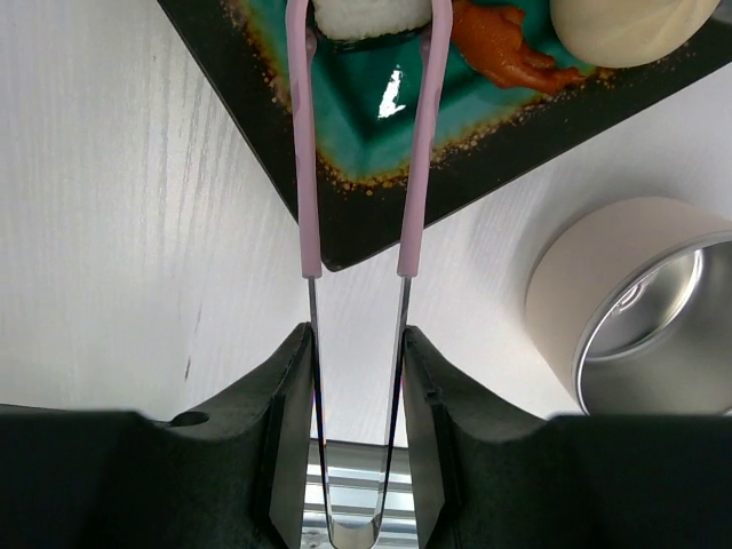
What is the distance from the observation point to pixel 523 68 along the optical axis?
0.566 feet

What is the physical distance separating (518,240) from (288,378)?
0.584 ft

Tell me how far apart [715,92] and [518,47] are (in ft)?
0.395

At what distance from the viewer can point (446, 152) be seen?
194mm

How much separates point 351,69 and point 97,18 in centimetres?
9.9

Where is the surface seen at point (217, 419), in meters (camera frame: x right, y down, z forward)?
(-0.025, 0.023, 0.073)

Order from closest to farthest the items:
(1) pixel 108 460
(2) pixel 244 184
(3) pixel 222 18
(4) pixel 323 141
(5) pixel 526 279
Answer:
(1) pixel 108 460 < (3) pixel 222 18 < (4) pixel 323 141 < (2) pixel 244 184 < (5) pixel 526 279

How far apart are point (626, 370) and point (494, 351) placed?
0.265 feet

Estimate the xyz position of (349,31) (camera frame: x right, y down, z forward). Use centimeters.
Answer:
(-0.6, -7.5, 13.4)

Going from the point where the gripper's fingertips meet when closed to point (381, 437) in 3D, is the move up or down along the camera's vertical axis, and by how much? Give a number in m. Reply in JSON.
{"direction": "down", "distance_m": 0.086}

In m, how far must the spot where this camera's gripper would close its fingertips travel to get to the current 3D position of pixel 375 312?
0.100

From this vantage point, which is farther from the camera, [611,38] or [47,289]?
[47,289]

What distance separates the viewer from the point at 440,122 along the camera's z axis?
0.193 meters

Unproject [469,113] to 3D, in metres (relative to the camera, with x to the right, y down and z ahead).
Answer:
(0.044, -0.071, 0.192)

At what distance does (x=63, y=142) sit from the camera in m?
0.189

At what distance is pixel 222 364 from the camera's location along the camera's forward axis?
252 mm

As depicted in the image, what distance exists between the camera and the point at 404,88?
0.617ft

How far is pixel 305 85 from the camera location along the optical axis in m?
0.127

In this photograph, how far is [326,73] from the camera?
17.9 centimetres

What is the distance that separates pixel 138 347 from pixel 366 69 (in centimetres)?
18.3

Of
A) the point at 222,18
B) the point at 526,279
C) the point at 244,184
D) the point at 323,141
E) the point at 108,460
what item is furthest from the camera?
the point at 526,279

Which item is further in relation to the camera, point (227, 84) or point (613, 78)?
point (613, 78)

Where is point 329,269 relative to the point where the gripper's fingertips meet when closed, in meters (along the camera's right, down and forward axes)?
(-0.015, -0.024, 0.053)

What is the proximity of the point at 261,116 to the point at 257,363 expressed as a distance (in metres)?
0.140

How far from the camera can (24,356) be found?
0.233 metres

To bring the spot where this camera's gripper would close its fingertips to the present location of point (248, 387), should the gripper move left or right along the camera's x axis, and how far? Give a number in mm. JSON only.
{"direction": "left", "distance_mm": 23}

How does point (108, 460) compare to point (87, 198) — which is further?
point (87, 198)
